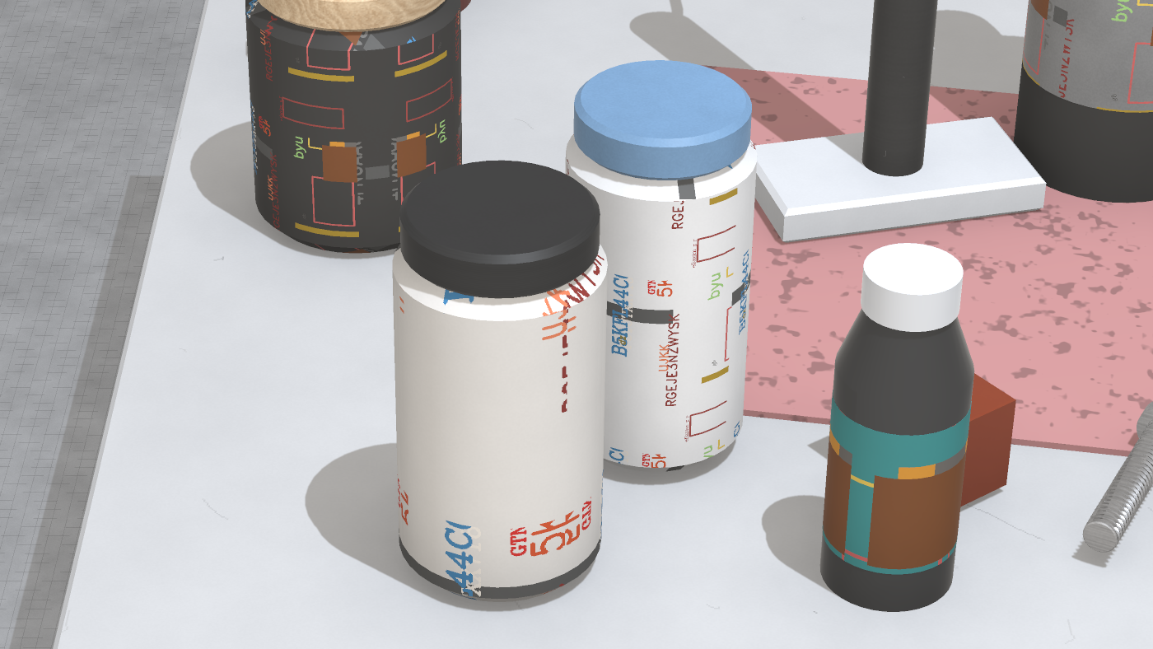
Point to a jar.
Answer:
[500, 379]

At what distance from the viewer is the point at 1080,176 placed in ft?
3.711

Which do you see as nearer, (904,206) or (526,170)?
(526,170)

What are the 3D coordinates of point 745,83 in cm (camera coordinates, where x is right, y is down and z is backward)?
(7.1, -10.1, -121.2)

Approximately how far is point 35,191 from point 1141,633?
182.3 centimetres

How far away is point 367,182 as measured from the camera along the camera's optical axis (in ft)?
3.526

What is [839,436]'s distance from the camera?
897 millimetres

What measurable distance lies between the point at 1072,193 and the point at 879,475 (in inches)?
11.12

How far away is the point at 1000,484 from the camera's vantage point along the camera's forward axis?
0.970 metres

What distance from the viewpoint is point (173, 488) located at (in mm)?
969

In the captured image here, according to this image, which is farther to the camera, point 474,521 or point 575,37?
point 575,37

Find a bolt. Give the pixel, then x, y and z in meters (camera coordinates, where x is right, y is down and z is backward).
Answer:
(1123, 491), at (0.178, 0.054, -0.946)

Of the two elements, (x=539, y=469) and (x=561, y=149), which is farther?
(x=561, y=149)

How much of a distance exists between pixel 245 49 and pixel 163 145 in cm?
145.3

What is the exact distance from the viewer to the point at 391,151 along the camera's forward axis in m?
1.071

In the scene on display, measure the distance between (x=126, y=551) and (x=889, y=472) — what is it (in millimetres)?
248

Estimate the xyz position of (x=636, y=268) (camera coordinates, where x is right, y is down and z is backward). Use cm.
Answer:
(1.9, -1.8, -92.8)

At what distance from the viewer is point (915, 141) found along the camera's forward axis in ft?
3.647

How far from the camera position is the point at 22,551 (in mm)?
2150
